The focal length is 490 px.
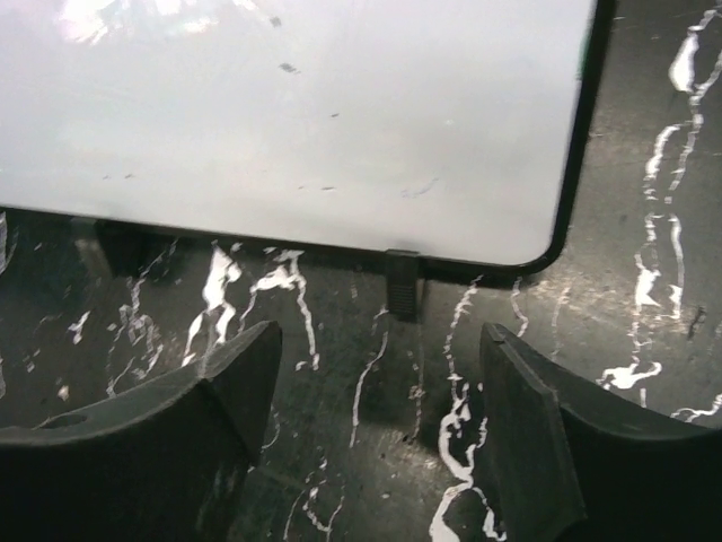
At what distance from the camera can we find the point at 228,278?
25.1 cm

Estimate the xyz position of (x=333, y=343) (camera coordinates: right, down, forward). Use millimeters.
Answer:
(-12, 34, 231)

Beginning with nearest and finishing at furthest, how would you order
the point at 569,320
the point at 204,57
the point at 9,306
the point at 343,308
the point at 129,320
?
the point at 204,57 → the point at 569,320 → the point at 343,308 → the point at 129,320 → the point at 9,306

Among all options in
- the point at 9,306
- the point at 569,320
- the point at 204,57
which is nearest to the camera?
the point at 204,57

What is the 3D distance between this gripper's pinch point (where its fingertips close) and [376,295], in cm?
8.0

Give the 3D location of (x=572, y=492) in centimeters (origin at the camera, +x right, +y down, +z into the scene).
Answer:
(3.0, 3.2, 6.7)

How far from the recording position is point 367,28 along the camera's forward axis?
0.140 meters

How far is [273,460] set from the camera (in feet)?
0.760

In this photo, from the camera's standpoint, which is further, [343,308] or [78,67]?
[343,308]

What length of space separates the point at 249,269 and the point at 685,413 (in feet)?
0.673

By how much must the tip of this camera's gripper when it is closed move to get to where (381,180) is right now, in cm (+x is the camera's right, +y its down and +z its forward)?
(0.3, -5.2, 2.7)

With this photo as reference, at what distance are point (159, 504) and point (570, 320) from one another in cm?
17.6

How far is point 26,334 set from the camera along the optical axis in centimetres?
27.9

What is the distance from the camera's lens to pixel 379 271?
9.05 inches

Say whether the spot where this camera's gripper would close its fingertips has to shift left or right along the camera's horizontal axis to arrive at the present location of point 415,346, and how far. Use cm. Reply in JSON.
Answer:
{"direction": "right", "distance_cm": 2.0}

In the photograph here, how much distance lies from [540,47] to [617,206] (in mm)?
103

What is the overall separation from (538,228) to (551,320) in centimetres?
5.3

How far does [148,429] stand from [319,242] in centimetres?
14.1

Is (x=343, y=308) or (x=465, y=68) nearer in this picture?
(x=465, y=68)

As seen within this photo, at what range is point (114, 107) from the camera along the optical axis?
0.190 metres

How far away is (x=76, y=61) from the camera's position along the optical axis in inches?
7.08

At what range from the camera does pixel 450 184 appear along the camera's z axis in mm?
169

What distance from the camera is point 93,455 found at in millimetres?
61

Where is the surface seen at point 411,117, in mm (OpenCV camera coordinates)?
(16, -49, 156)

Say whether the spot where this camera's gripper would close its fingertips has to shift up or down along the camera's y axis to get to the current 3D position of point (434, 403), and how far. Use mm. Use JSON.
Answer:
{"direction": "down", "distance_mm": 40}

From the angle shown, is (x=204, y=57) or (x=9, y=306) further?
(x=9, y=306)

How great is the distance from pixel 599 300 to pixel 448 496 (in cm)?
10.7
